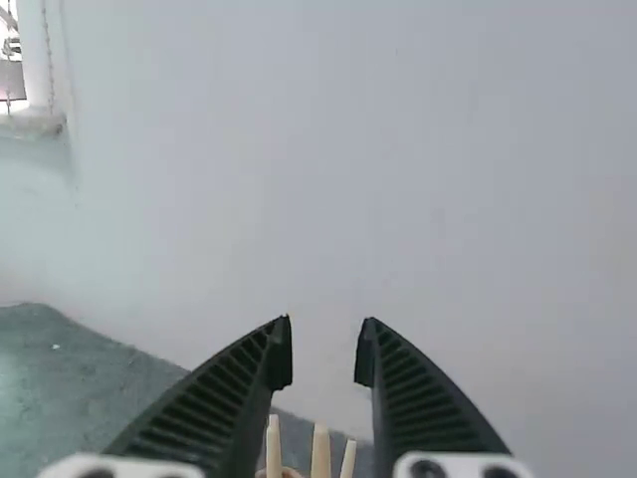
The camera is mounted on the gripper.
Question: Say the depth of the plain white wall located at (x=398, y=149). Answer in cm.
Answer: around 34.5 cm

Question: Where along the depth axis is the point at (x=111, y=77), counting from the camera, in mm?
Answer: around 457 mm

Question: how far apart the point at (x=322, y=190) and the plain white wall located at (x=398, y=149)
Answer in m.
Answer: around 0.077 m

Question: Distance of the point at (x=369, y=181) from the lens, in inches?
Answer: around 14.3 in

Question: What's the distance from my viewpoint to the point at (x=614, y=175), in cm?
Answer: around 28.4 cm

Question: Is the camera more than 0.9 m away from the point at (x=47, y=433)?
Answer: no

